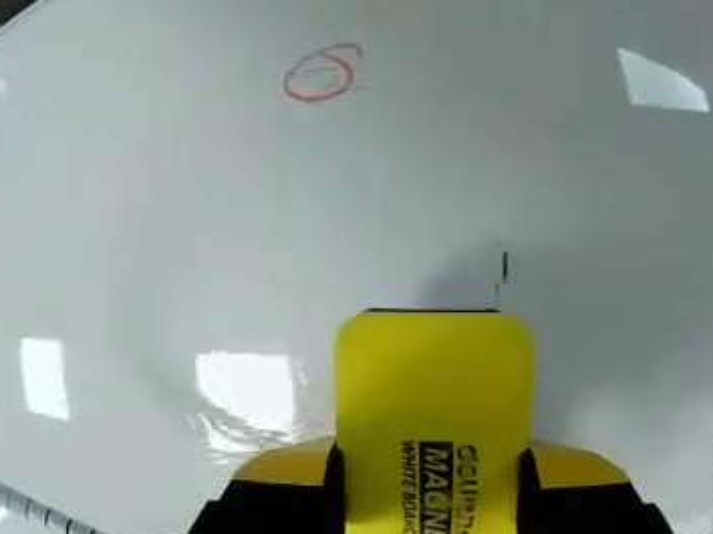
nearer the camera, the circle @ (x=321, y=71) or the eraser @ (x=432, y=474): the eraser
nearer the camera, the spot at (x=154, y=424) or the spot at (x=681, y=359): the spot at (x=681, y=359)
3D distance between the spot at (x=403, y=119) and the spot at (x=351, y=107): 2.3 cm
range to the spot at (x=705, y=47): 13.8 cm
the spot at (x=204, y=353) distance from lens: 17.7 cm
